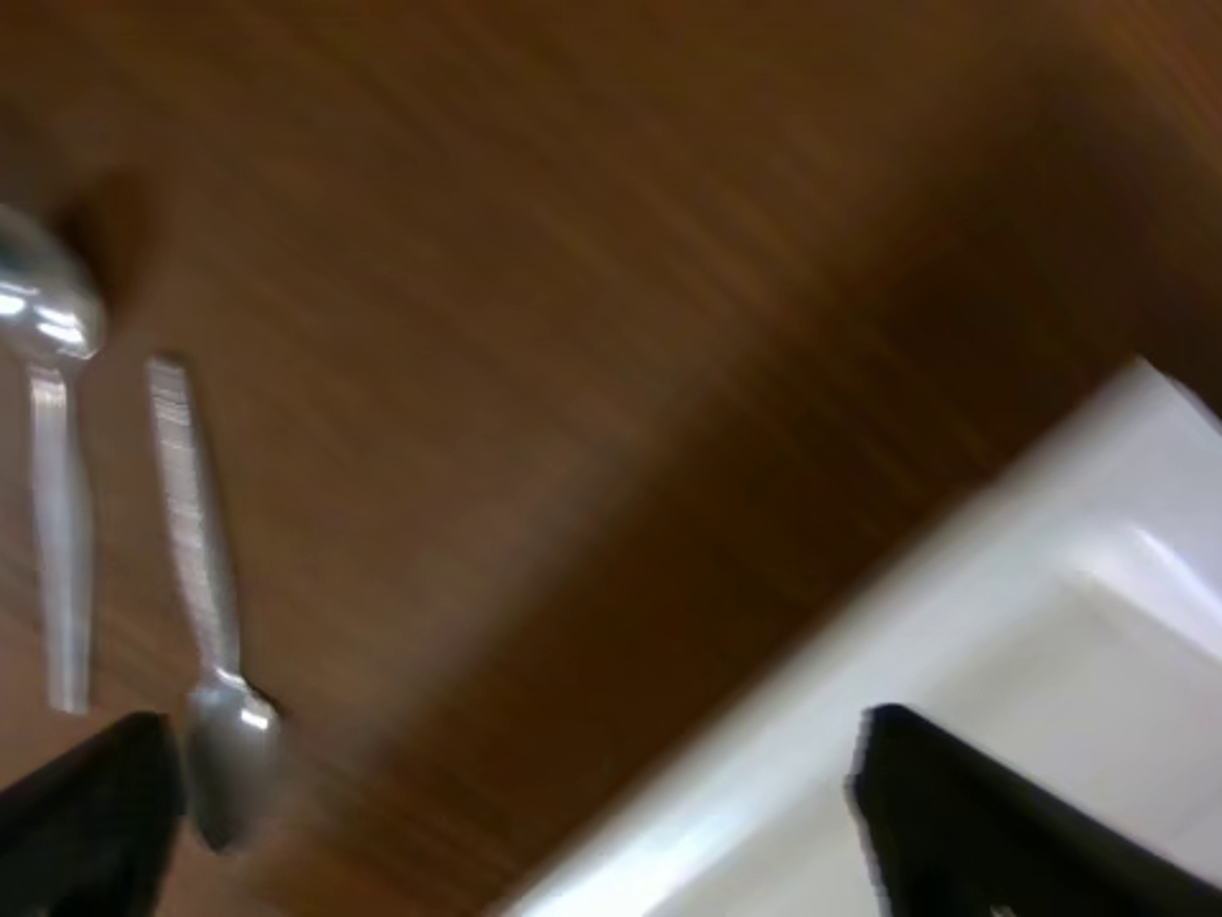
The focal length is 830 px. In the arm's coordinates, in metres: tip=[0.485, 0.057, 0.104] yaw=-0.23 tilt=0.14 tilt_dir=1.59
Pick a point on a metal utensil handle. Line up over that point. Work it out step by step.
Metal utensil handle: at (179, 441)
Where the gripper would land: (538, 453)
Offset right in the image ≈ -0.089 m
Offset up in the image ≈ 0.002 m
Image right, in the arm's axes = (cos(yaw), sin(yaw)) = (cos(-0.23), sin(-0.23)) = (0.974, -0.228)
Image up, in the arm's axes = (-sin(yaw), cos(yaw)) = (0.228, 0.974)
Move = offset right × image right + offset up × image up = -0.089 × (0.974, -0.228) + 0.002 × (0.228, 0.974) = (-0.086, 0.022) m
Target = tip + move = (0.485, 0.057) + (-0.086, 0.022) = (0.399, 0.079) m
Length of the move = √((-0.086)² + 0.022²) = 0.089 m
Lined up to begin with (within 0.02 m)? 0.089 ≥ 0.02, so no
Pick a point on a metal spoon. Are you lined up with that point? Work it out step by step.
Metal spoon: at (26, 284)
Where the gripper would land: (538, 453)
Offset right in the image ≈ -0.120 m
Offset up in the image ≈ 0.040 m
Image right, in the arm's axes = (cos(yaw), sin(yaw)) = (cos(-0.23), sin(-0.23)) = (0.974, -0.228)
Image up, in the arm's axes = (-sin(yaw), cos(yaw)) = (0.228, 0.974)
Move = offset right × image right + offset up × image up = -0.120 × (0.974, -0.228) + 0.040 × (0.228, 0.974) = (-0.108, 0.066) m
Target = tip + move = (0.485, 0.057) + (-0.108, 0.066) = (0.377, 0.123) m
Length of the move = √((-0.108)² + 0.066²) = 0.127 m
Lined up (within 0.02 m)? 0.127 ≥ 0.02, so no
